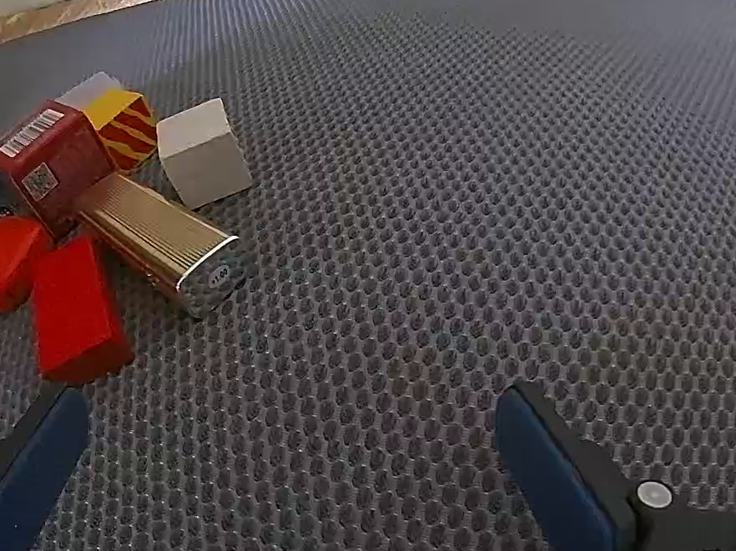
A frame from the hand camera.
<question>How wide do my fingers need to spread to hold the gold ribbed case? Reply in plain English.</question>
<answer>The gold ribbed case measures 3.0 centimeters across.</answer>
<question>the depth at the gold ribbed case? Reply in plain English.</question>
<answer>The depth at the gold ribbed case is 18.3 centimeters.</answer>
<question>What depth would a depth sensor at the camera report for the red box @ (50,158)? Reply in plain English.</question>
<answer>From the viewpoint of this photo, the red box @ (50,158) is 22.4 centimeters away.</answer>
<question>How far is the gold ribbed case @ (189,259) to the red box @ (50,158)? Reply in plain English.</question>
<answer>The estimated distance from the red box @ (50,158) to the gold ribbed case @ (189,259) is 9.9 centimeters.</answer>
